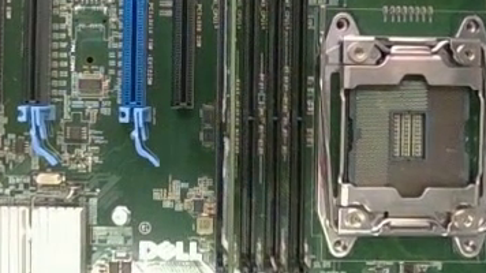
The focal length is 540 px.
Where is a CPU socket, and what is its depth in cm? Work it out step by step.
Pixel: (411, 152)
Opposite edges: (412, 38), (412, 235)
Span in pixels = 235 - 38 = 197 px
Real span ~ 8.2 cm
Distance = focal length * real span / span in pixels = 540 * 8.2 / 197 = 22.5 cm
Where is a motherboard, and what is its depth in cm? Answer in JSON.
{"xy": [245, 34], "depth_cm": 22.7}
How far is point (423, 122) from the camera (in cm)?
22.7
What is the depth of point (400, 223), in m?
0.225
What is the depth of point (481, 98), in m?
0.224
